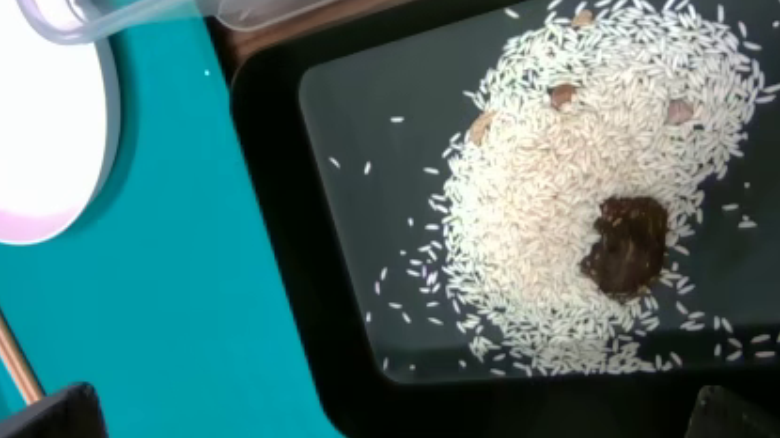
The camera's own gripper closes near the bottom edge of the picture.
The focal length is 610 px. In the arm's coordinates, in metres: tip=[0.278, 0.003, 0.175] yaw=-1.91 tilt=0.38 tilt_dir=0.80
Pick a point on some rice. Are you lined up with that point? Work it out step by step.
Rice: at (549, 198)
Spot straight below the gripper: (542, 168)
Error right in the image ≈ 0.004 m
Error up in the image ≈ -0.014 m
Image right, in the arm's axes = (cos(yaw), sin(yaw)) = (cos(-1.91), sin(-1.91)) = (-0.333, -0.943)
Image up, in the arm's axes = (-sin(yaw), cos(yaw)) = (0.943, -0.333)
Move = error right × image right + error up × image up = 0.004 × (-0.333, -0.943) + (-0.014) × (0.943, -0.333) = (-0.015, 0.001) m
Target = tip + move = (0.278, 0.003) + (-0.015, 0.001) = (0.263, 0.004) m
Distance to move = √((-0.015)² + 0.001²) = 0.015 m
Lined up (within 0.02 m)? 0.015 < 0.02, so yes
